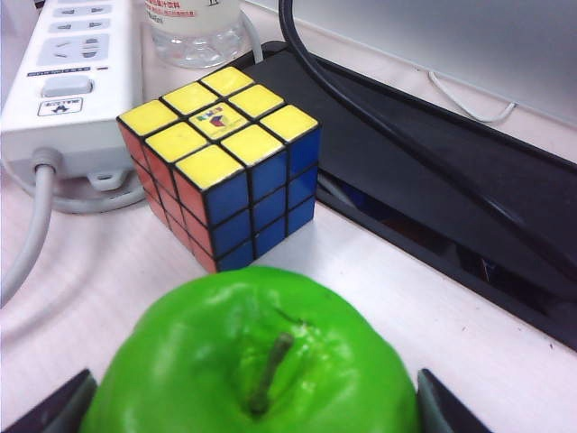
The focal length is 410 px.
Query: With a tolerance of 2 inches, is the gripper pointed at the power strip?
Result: Nope.
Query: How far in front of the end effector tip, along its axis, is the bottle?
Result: 9.0 inches.
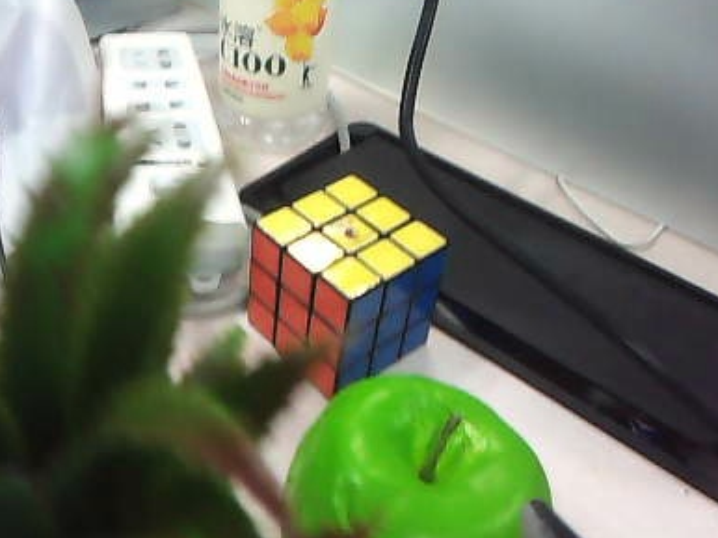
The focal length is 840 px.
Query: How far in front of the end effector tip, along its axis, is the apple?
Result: 4.2 inches.
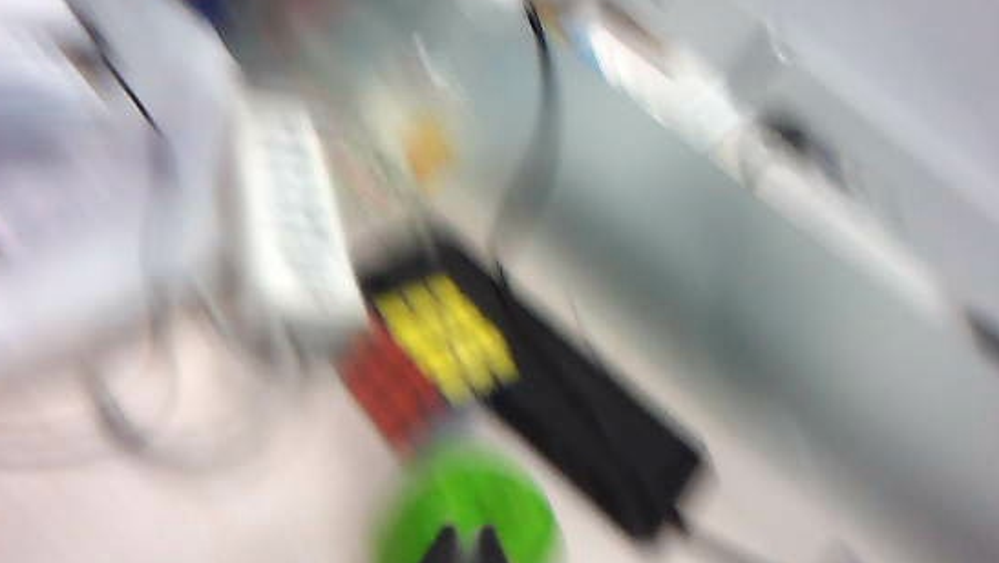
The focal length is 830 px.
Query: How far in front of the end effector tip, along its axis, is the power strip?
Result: 11.4 inches.
